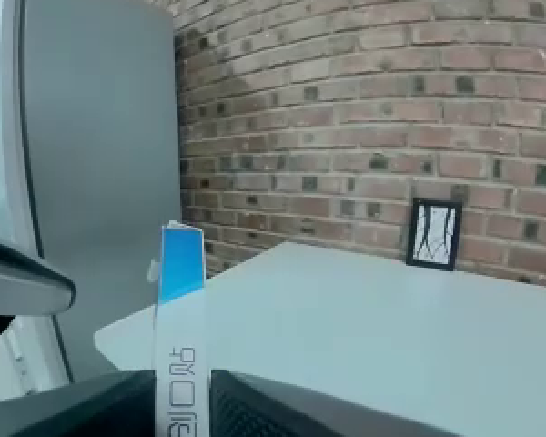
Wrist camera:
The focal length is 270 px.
<question>Need the farther of the spot at column 146, row 232 and the spot at column 48, row 91 from the camera.
(A) the spot at column 146, row 232 (B) the spot at column 48, row 91</question>
<answer>A</answer>
<question>Please report the distance between the lens and the spot at column 330, row 197.
(A) 16 in (B) 30 in</question>
<answer>B</answer>
<question>Along the viewing direction, how far away is the spot at column 50, row 195?
(A) 19 in (B) 37 in (C) 72 in (D) 10 in</question>
<answer>A</answer>
<question>What's the distance from my viewpoint to the spot at column 2, row 159?
(A) 15 in (B) 7 in</question>
<answer>A</answer>
<question>Quick one: depth of the spot at column 286, row 286?
(A) 20 in (B) 10 in</question>
<answer>A</answer>
<question>If you measured straight from the spot at column 48, row 91 to the spot at column 288, row 184 with a ruler, what would you get?
(A) 42 in (B) 16 in (C) 26 in</question>
<answer>C</answer>
<question>Camera distance of the spot at column 288, row 184?
(A) 66 in (B) 31 in</question>
<answer>B</answer>
<question>If I drew a straight line from the spot at column 50, row 195 to the spot at column 286, row 286, how long would it be?
(A) 22 in (B) 11 in (C) 6 in (D) 3 in</question>
<answer>A</answer>
